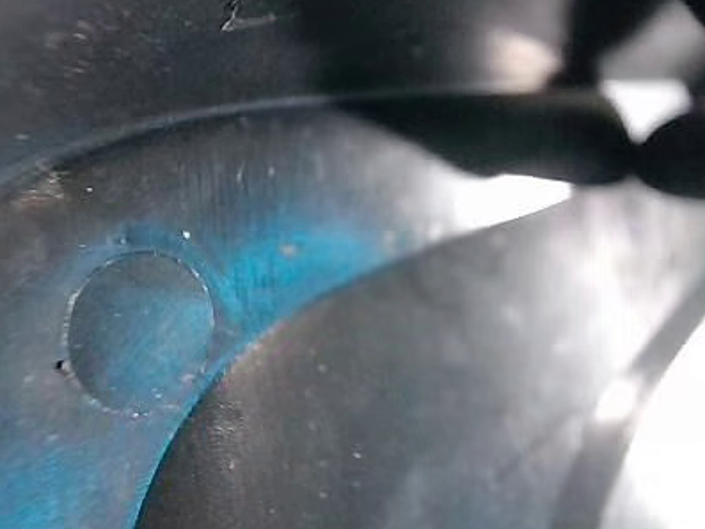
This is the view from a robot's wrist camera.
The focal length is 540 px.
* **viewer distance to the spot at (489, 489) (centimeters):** 9.9
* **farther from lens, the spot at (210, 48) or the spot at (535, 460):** spot at (535, 460)
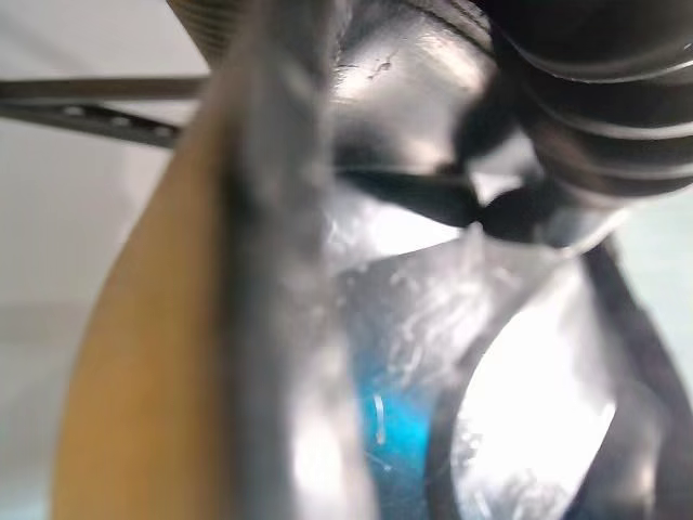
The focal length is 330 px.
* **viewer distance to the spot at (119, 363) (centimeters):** 8.2
